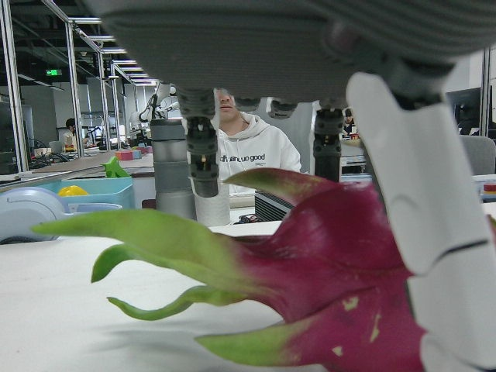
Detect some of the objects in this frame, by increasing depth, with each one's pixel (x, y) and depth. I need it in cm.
- gray cylindrical container: [174, 194]; 64.1 cm
- yellow object: [72, 190]; 74.1 cm
- white paper roll: [215, 211]; 76.4 cm
- light blue plastic bin: [119, 191]; 82.6 cm
- green plastic toy: [113, 170]; 107.4 cm

